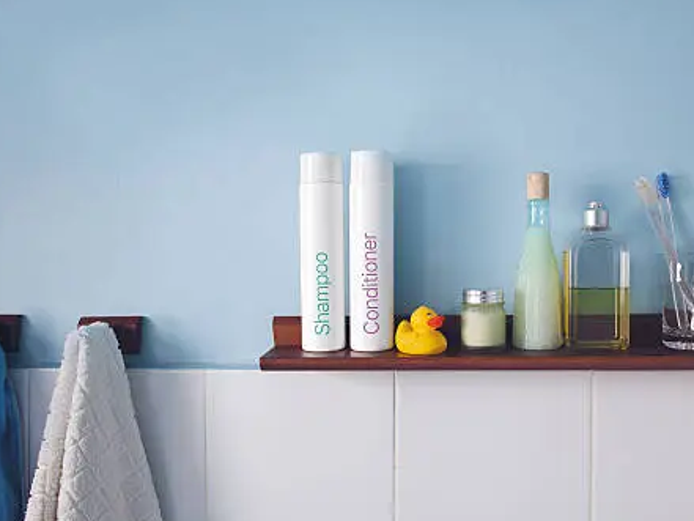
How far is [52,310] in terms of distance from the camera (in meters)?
1.07

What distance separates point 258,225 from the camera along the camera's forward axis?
103 cm

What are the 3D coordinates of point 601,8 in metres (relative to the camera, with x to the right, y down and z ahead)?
(0.33, -0.33, 0.98)

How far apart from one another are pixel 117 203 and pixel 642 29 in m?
0.74

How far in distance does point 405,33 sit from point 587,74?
0.25 metres

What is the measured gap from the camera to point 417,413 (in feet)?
3.27

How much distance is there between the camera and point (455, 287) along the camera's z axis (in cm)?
101

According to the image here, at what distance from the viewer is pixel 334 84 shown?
1.02m

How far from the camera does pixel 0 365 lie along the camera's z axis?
3.37 ft

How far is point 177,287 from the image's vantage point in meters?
1.05

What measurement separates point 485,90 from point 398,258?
0.25 m

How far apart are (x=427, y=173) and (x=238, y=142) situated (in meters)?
0.26

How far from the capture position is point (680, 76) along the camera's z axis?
976 mm

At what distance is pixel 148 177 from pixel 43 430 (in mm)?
376

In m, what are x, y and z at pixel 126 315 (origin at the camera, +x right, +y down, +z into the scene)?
(-0.30, 0.07, 1.06)

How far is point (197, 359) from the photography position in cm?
105

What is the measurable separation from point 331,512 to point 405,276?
328mm

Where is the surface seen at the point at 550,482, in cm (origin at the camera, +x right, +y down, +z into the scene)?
(27, 29, 98)
